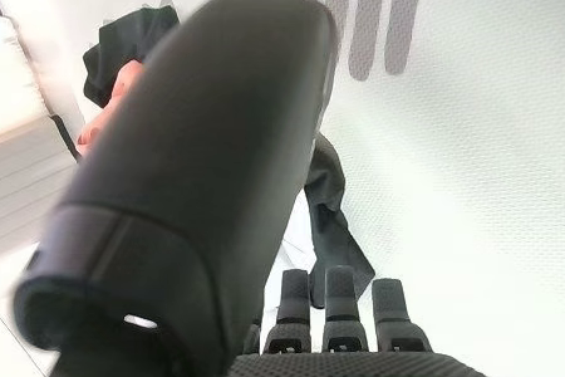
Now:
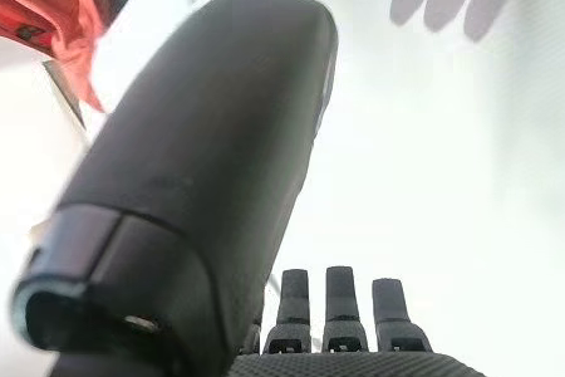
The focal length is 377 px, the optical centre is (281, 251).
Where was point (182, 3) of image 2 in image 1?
hidden
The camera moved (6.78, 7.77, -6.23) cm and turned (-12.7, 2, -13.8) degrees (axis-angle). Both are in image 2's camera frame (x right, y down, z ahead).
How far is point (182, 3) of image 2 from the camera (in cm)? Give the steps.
In image 1: hidden, so can't triangulate
Depth ≈ 34.5 cm
